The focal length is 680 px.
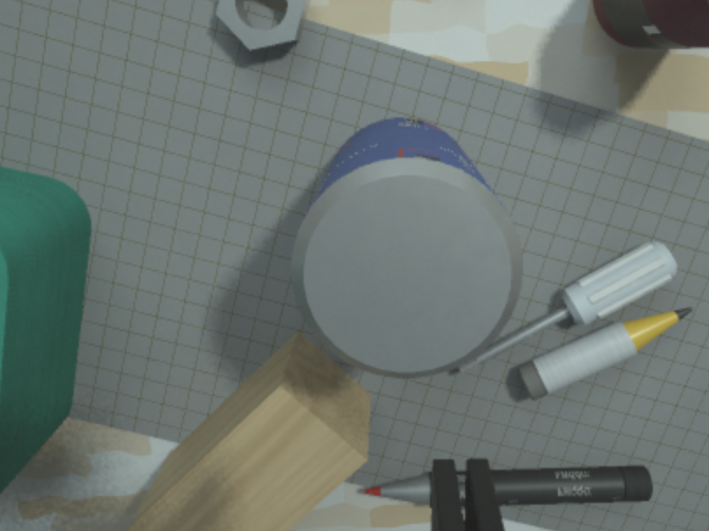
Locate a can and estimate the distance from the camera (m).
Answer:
[406,254], 0.186 m

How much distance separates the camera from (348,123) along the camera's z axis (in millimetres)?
296

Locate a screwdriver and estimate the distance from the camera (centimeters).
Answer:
[599,293], 29.3 centimeters

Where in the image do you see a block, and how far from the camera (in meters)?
[257, 465], 0.286 meters

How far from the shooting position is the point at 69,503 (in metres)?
0.366

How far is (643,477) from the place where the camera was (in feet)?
1.074

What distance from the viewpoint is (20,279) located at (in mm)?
259

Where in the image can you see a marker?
[594,353]

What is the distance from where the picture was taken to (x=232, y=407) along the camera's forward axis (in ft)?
1.034

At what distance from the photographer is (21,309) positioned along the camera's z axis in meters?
0.267

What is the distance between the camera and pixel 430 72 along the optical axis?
0.287m

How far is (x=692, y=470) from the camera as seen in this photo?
1.118 feet
